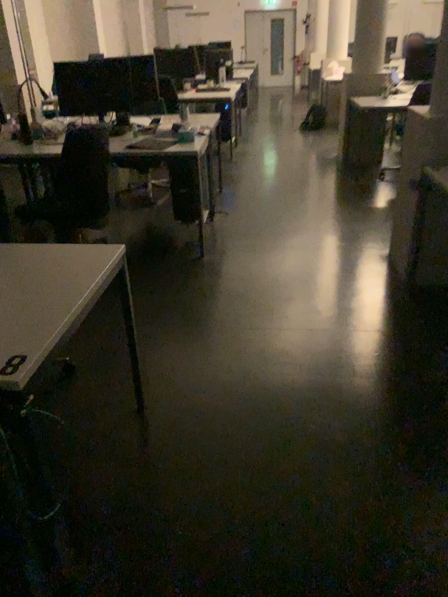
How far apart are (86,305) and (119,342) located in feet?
3.93

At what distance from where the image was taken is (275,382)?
2.21 metres

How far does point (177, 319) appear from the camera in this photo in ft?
8.99

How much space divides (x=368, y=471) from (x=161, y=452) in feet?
2.48

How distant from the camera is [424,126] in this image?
8.87 ft

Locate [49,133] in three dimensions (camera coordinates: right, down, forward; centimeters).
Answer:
(-132, -121, 378)

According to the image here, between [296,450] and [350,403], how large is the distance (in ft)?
1.17

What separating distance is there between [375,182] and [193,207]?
6.93 ft

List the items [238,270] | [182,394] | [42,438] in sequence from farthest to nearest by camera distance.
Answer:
[238,270] > [182,394] > [42,438]

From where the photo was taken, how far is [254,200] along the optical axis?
455cm

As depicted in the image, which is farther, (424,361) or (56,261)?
(424,361)

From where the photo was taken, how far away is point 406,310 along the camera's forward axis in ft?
8.91

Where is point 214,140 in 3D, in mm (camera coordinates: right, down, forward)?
(-66, -1197, 3916)

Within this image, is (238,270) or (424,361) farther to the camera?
(238,270)

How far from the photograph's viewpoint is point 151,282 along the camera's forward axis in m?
3.16

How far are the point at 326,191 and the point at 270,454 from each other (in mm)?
3386

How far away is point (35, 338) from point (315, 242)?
2.70 m

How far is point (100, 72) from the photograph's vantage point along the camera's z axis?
12.1 feet

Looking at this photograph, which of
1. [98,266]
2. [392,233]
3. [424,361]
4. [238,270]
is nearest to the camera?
[98,266]

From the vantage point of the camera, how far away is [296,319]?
2.68 meters

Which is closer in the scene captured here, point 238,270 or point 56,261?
point 56,261

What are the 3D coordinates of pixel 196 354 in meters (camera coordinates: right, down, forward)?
(-0.13, 0.31, 2.43)

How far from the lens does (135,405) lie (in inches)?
83.0
